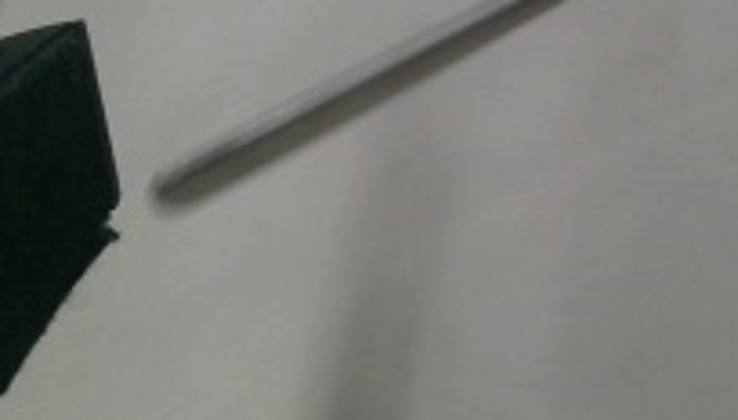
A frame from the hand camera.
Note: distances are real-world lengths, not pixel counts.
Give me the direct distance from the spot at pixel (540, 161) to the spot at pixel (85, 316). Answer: about 11.2 cm
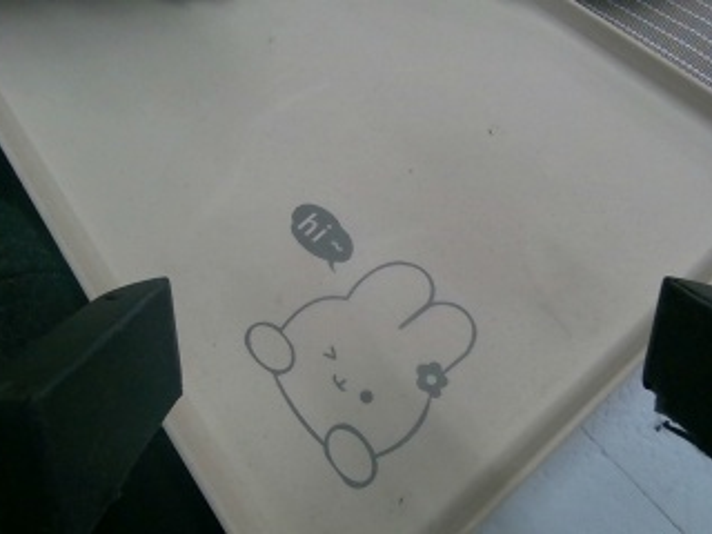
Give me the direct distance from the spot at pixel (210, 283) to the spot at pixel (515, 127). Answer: about 15.2 cm
